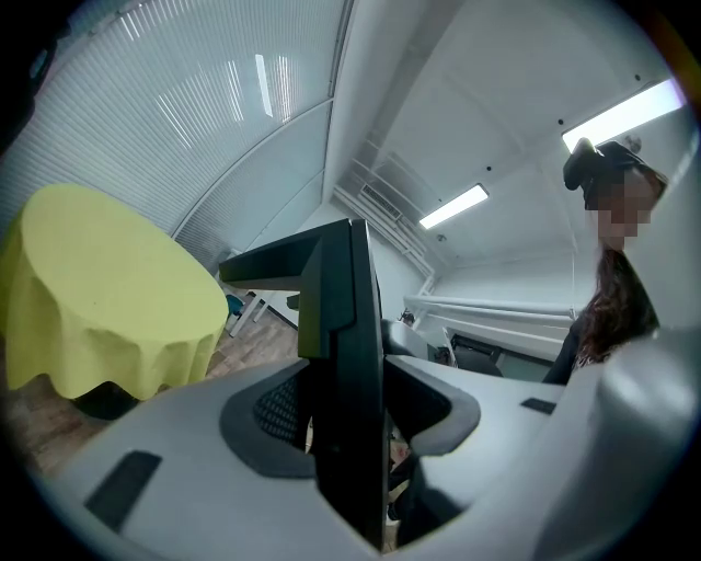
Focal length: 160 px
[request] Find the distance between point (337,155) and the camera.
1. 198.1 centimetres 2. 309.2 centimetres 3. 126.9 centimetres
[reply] 1
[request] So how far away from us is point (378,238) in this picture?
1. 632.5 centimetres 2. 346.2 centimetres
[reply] 2
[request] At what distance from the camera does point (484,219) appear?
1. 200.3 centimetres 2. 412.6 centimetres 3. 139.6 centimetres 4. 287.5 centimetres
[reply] 1
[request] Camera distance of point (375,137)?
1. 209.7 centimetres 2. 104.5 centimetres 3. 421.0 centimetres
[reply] 1
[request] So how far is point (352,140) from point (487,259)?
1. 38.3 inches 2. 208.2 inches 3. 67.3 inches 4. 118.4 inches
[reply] 4
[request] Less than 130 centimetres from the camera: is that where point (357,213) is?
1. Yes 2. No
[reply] 2
